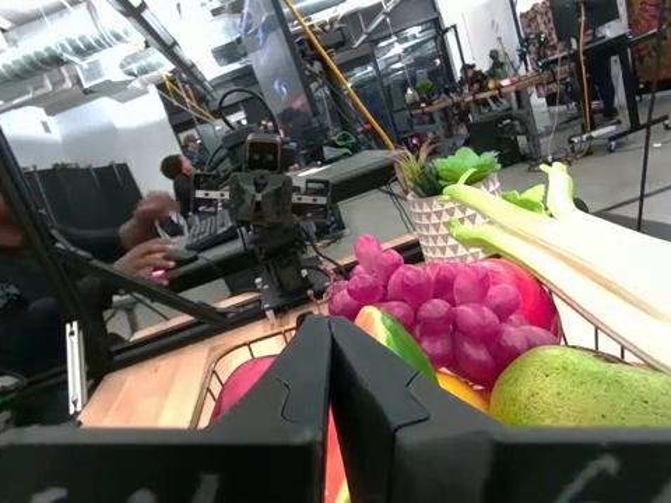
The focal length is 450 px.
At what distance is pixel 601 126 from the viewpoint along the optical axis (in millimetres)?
4511

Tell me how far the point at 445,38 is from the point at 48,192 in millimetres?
4664

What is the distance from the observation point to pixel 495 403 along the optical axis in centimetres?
20.0

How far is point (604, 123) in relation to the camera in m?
4.54

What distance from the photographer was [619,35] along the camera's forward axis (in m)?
4.22

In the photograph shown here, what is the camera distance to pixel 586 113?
4520 mm

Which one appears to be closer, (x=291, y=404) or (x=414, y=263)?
(x=291, y=404)

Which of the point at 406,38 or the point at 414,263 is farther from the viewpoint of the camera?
the point at 406,38

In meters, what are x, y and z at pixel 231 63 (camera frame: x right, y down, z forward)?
(-1.125, -2.017, 4.777)

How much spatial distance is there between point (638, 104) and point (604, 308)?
5.09 m

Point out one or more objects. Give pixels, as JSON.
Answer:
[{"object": "person", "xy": [16, 249]}]

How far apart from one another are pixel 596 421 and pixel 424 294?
98 mm

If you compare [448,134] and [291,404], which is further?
[448,134]

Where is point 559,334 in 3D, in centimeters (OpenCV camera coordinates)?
(13.0, 4.9, 27.9)

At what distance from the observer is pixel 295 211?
2.004 feet

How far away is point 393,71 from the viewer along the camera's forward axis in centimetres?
529.5

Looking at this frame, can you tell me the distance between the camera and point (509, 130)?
16.195 feet

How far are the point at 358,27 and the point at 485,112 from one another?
66.93 inches
